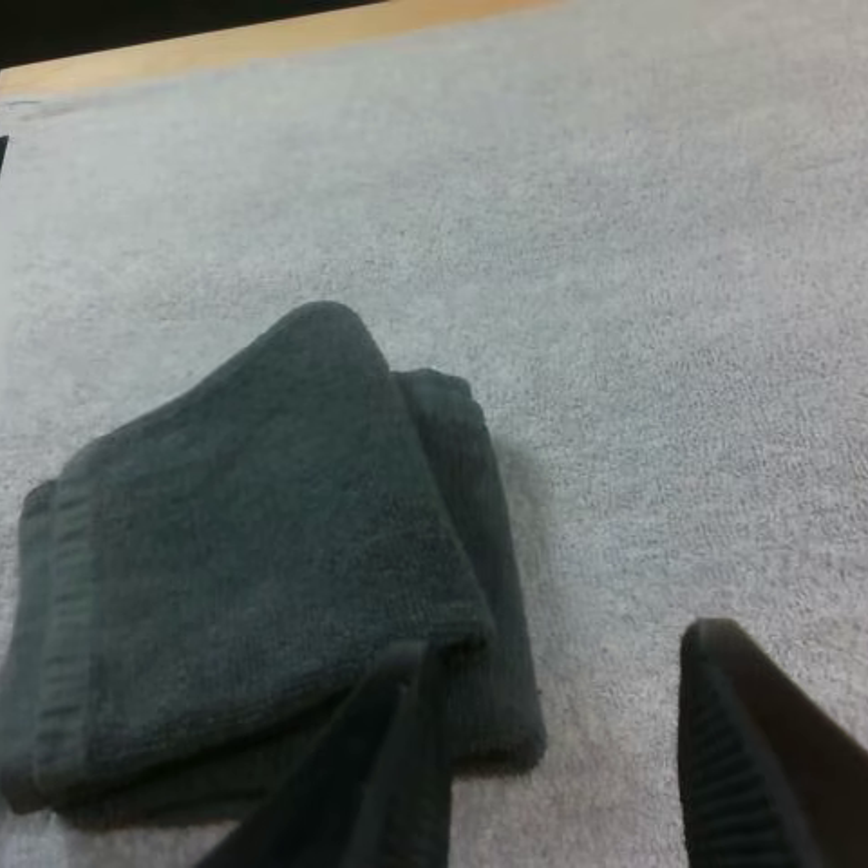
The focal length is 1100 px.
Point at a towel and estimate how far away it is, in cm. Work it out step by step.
Position in the image: (301, 516)
Endpoints: (18, 602), (506, 521)
Size in pixels = √((506 - 18)² + (602 - 521)²) = 495 px
Physical size ≈ 15.4 cm
Depth = focal length × physical size / size in pixels = 1100 × 15.4 / 495 = 34.2 cm
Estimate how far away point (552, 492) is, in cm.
39.4
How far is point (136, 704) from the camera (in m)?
0.302
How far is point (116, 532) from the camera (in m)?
0.342
